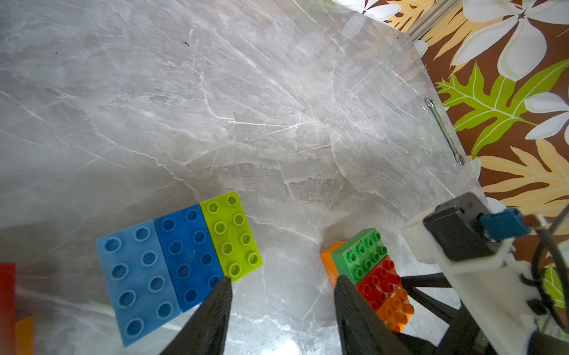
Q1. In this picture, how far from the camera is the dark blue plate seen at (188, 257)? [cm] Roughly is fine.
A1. About 14 cm

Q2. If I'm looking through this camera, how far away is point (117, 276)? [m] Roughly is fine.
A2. About 0.12 m

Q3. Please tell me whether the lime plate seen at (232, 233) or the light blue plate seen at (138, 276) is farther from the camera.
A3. The lime plate

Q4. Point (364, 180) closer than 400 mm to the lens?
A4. Yep

